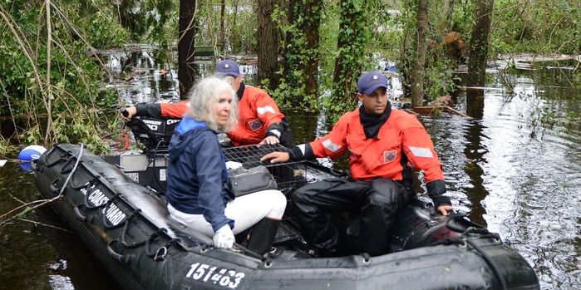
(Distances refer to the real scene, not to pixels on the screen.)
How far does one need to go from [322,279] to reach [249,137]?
2.79 meters

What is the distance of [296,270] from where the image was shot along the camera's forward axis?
351 cm

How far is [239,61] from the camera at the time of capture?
1836 cm

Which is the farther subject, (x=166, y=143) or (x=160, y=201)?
(x=166, y=143)

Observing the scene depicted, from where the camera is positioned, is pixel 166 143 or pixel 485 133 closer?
pixel 166 143

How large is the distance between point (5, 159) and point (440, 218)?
533 cm

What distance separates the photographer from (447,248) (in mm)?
3596

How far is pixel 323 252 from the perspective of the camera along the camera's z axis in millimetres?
4791

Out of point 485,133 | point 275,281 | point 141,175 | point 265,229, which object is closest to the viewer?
point 275,281

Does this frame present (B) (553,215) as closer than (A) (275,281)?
No

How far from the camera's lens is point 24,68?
8010 millimetres

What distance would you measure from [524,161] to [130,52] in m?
15.7

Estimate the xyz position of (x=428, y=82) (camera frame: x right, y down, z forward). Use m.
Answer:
(2.61, -1.18, 12.53)

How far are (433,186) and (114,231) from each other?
6.79 ft

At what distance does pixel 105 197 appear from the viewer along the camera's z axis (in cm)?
494

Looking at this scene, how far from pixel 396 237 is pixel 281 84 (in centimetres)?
686

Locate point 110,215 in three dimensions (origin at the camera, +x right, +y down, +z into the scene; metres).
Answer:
(-1.20, 0.47, 4.68)

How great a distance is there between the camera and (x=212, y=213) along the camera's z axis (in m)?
3.69

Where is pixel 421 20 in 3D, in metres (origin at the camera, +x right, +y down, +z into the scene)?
(2.12, -2.02, 10.69)

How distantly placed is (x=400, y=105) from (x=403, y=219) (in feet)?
26.6

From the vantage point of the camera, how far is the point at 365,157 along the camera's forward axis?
450cm

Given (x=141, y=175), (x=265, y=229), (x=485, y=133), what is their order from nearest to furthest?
(x=265, y=229) → (x=141, y=175) → (x=485, y=133)

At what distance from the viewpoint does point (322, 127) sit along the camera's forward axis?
10.2 metres
